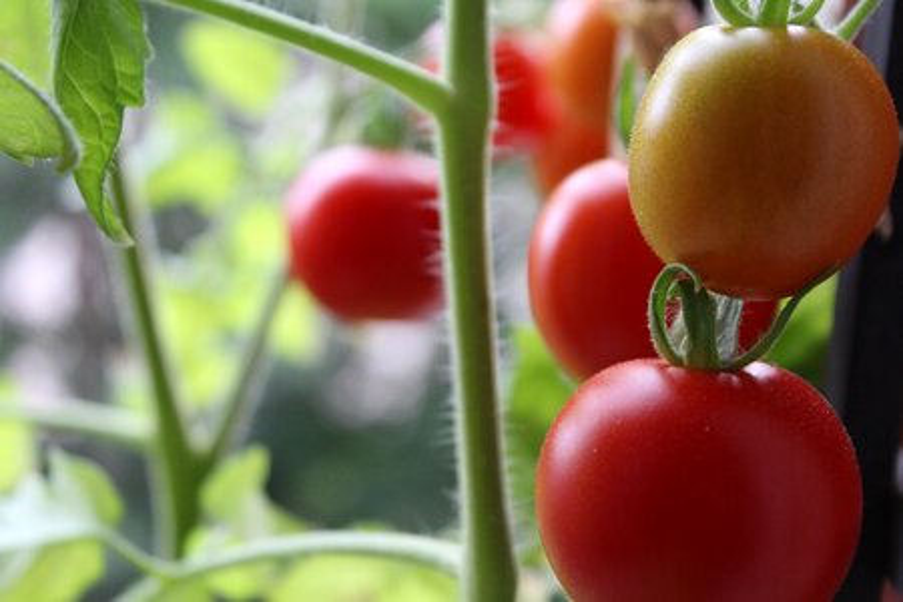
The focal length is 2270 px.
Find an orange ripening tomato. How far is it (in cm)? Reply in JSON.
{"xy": [600, 275], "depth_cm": 35.1}
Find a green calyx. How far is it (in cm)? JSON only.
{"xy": [707, 322], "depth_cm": 30.8}
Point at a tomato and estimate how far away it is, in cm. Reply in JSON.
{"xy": [761, 157], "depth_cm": 28.8}
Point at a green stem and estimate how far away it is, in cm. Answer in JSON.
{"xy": [163, 392], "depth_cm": 48.5}
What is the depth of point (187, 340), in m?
0.626
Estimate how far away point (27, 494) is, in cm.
44.9
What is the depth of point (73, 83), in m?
0.305
